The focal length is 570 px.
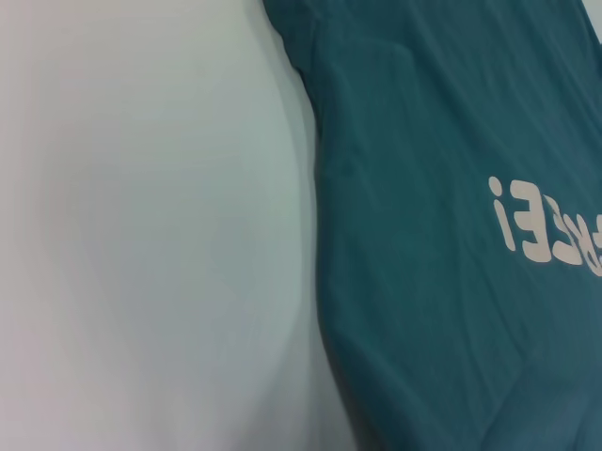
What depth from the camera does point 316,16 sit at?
288 millimetres

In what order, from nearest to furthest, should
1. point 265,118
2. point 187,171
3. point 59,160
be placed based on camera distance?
point 59,160
point 187,171
point 265,118

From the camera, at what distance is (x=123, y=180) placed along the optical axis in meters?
0.197

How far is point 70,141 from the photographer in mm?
190

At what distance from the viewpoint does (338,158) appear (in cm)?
26.8

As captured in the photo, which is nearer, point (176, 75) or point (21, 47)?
point (21, 47)

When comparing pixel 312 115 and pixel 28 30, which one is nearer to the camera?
pixel 28 30

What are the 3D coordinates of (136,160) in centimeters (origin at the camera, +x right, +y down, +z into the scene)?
(-5.6, -2.5, 20.4)

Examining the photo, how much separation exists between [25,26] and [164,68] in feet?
0.167

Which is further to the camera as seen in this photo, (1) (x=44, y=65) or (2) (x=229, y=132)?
(2) (x=229, y=132)

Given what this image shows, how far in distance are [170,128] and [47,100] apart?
1.76 inches

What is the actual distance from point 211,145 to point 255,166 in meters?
0.022

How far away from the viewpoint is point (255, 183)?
0.236m

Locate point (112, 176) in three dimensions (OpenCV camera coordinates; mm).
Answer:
(-62, -18, 195)

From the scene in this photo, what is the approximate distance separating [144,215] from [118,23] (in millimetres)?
78

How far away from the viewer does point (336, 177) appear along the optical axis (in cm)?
26.2

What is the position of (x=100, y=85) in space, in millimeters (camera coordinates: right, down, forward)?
(-69, -51, 205)

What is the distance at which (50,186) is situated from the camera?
180 mm

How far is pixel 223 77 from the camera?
0.246 meters

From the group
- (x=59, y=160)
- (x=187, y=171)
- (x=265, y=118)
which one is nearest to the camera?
(x=59, y=160)

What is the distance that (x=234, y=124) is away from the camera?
240 mm

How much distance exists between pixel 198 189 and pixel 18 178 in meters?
0.063
